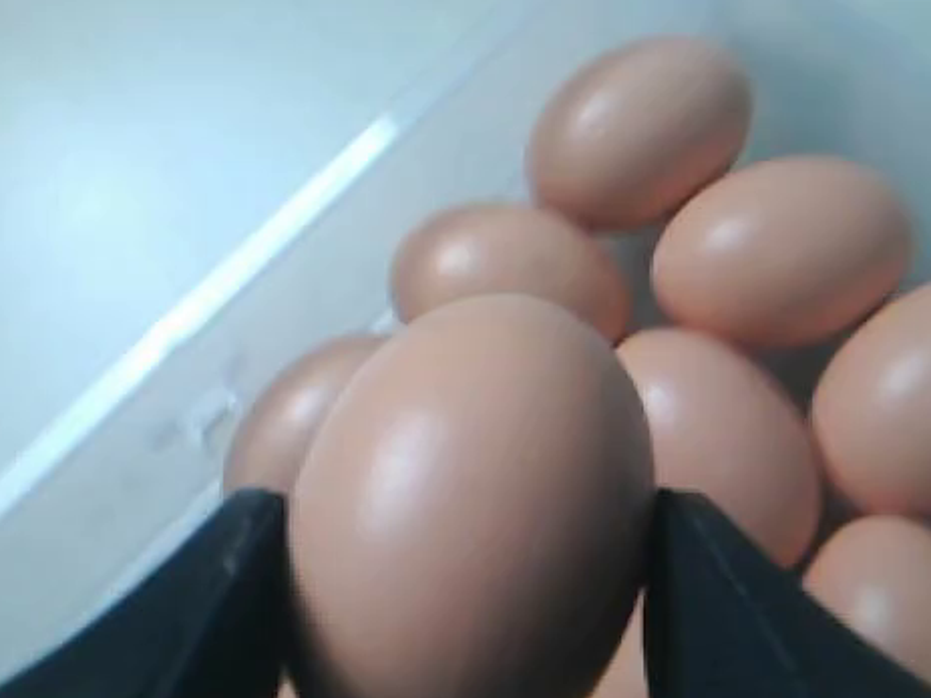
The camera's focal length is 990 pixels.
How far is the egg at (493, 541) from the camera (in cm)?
10.6
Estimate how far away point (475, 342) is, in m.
0.110
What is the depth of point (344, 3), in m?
0.307
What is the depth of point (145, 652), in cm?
8.0
